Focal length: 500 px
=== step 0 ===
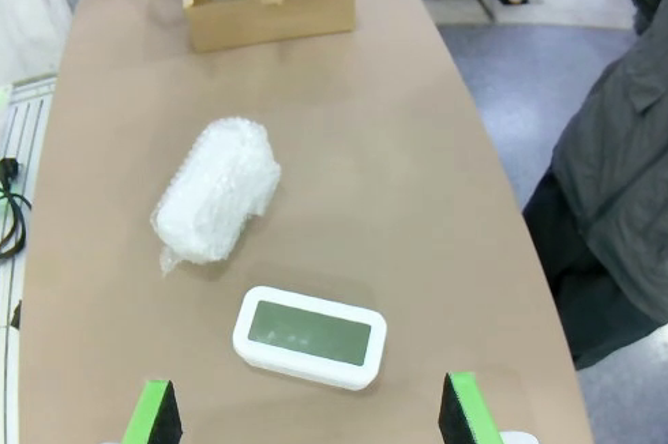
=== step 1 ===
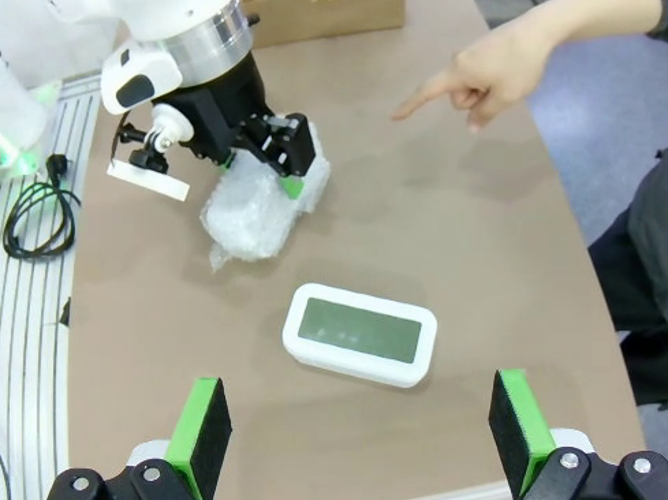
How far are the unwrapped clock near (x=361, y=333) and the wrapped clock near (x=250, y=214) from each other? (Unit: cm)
15.3
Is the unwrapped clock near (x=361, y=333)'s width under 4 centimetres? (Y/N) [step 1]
N
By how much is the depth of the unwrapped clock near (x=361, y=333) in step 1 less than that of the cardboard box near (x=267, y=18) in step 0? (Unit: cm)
21.0
